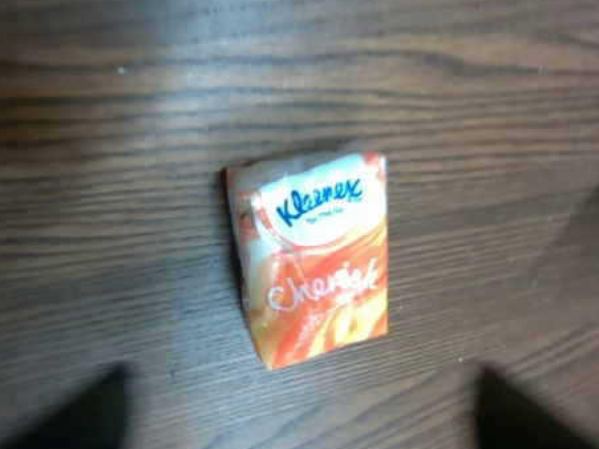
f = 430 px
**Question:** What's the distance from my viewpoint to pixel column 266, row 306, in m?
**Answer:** Roughly 0.143 m

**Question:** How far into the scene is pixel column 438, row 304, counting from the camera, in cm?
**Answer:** Roughly 21.3 cm

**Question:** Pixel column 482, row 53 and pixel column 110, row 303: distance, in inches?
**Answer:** Roughly 6.8 in

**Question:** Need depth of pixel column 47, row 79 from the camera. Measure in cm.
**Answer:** Roughly 12.6 cm

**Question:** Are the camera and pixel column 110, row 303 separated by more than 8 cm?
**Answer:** Yes

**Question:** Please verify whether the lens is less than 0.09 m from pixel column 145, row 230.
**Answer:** No

